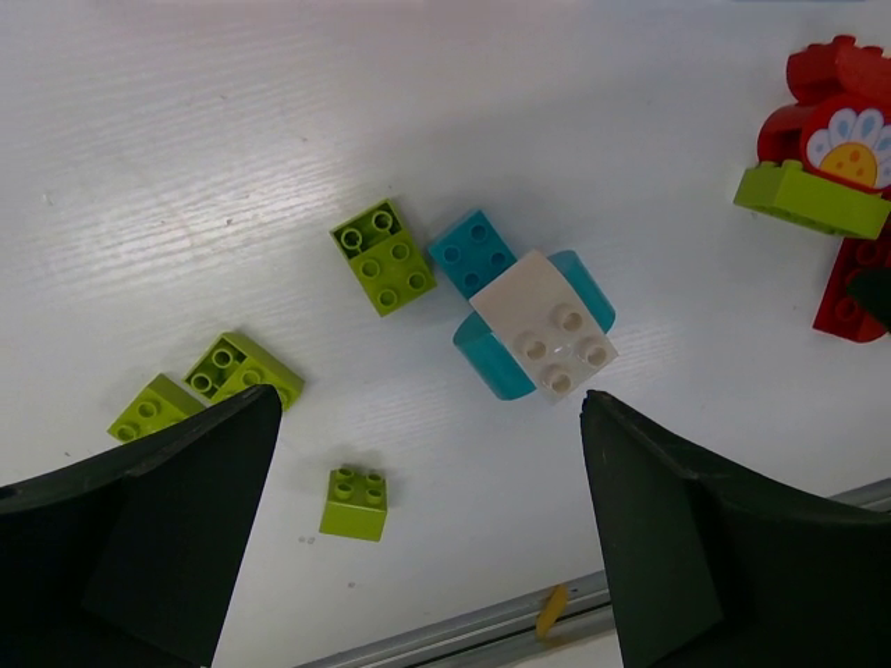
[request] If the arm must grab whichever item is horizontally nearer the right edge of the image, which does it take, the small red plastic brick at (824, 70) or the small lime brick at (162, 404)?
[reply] the small red plastic brick
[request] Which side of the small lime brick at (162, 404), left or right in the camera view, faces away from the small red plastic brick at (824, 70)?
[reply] left
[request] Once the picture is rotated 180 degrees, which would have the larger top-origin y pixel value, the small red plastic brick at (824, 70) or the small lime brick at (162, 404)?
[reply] the small red plastic brick
